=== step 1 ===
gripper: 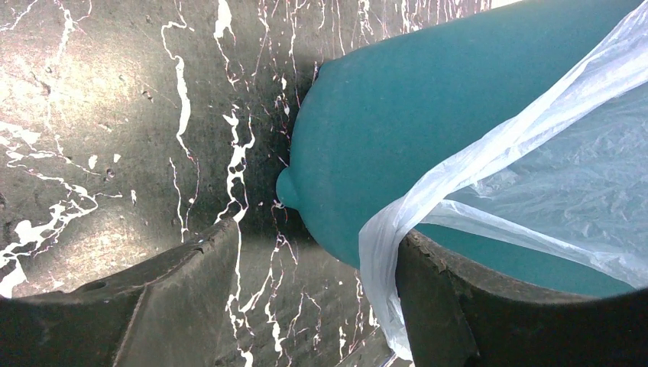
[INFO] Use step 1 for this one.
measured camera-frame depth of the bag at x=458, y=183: 5.1 in
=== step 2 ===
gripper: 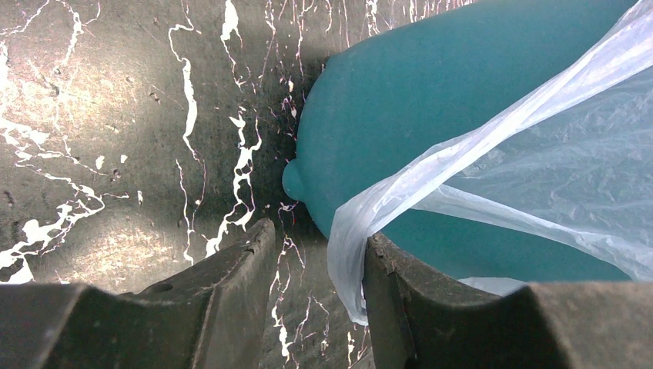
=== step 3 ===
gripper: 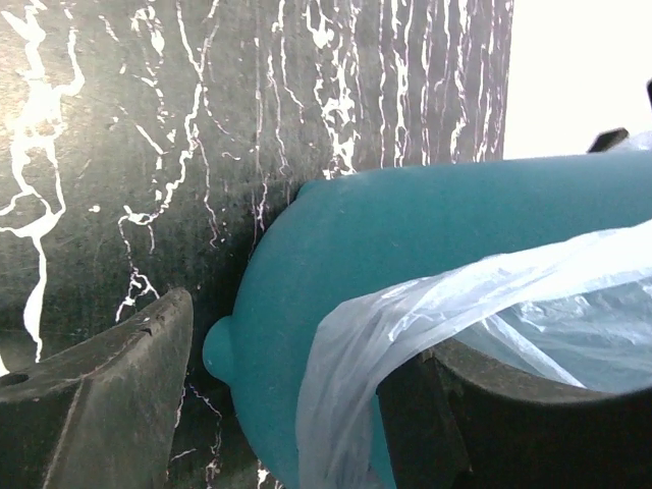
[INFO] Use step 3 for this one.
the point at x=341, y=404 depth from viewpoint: 4.9 in
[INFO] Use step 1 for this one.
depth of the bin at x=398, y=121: 7.5 in
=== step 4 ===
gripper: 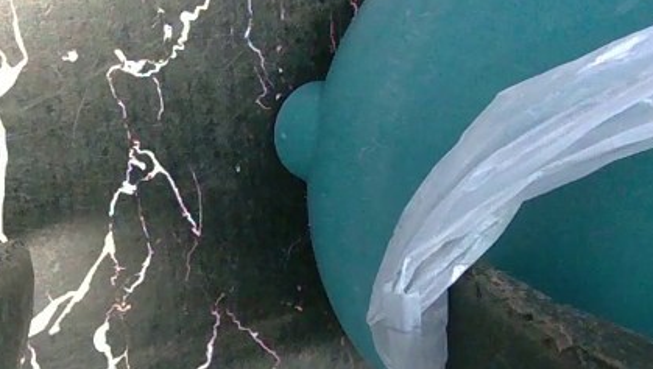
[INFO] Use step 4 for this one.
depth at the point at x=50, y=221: 7.7 in
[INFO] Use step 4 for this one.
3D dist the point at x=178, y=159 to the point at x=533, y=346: 5.7 in
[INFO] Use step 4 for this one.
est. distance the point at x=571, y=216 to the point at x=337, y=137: 3.2 in
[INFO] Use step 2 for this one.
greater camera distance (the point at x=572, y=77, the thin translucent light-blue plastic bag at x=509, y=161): the thin translucent light-blue plastic bag at x=509, y=161
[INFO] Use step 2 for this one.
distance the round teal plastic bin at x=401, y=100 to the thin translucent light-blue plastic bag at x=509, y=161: 2.7 in
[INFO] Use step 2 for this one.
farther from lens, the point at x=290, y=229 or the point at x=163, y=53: the point at x=290, y=229
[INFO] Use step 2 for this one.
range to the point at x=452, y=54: 7.1 in
